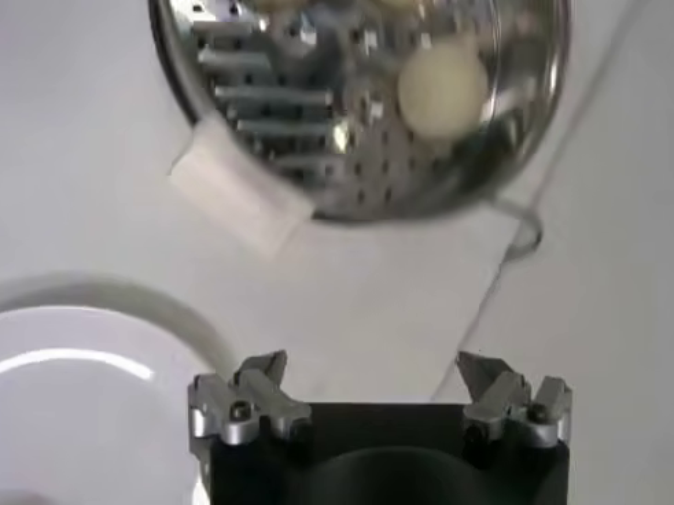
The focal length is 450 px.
Q1. What is the depth value of the steamer at pixel <266, 111>, in cm? A rough figure will do.
A1. 33 cm

Q2. From this vantage point, how far off is the spot at <176, 70>, in cm? A rough figure will do.
A2. 29 cm

Q3. Find the depth of the spot at <254, 180>. Give it in cm. A rough figure will do.
A3. 27 cm

Q4. Camera distance of the spot at <383, 382>, in cm? A rough figure will do.
A4. 53 cm

